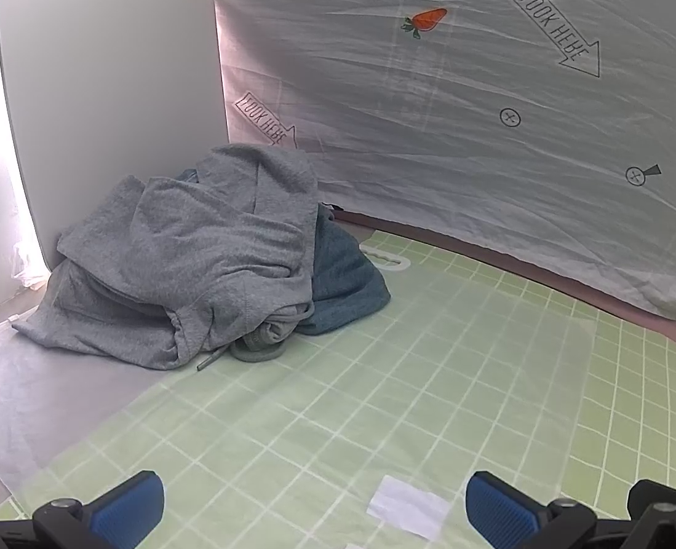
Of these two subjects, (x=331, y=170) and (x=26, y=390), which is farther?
(x=331, y=170)

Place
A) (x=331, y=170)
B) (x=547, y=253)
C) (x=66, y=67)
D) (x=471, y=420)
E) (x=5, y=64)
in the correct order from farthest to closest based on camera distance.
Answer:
(x=331, y=170)
(x=547, y=253)
(x=66, y=67)
(x=5, y=64)
(x=471, y=420)

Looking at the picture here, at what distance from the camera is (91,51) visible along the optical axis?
545 mm

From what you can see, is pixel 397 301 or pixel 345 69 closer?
pixel 397 301

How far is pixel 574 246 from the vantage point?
0.617m

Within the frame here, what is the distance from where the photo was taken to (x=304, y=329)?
500 millimetres

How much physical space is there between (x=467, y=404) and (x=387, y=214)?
0.411 m

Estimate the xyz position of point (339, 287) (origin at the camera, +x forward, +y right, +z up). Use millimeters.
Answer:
(562, 2, -16)

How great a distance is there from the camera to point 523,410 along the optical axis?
0.407 meters

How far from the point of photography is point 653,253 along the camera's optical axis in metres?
0.544

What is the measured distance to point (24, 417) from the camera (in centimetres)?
36.0

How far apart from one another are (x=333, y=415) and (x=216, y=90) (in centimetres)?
62.0

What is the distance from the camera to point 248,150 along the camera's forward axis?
632 millimetres

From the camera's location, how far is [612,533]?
0.245ft

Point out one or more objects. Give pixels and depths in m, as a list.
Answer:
- teal garment (345, 281): 0.571 m
- crumpled light grey garment (185, 262): 0.470 m
- green grid mat (377, 385): 0.432 m
- white panel (99, 73): 0.567 m
- white printed sheet (530, 123): 0.581 m

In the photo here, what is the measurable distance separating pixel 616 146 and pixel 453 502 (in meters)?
0.503

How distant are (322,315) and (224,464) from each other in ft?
0.711

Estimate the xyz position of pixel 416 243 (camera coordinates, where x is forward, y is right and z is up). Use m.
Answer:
(0.733, 0.126, 0.052)
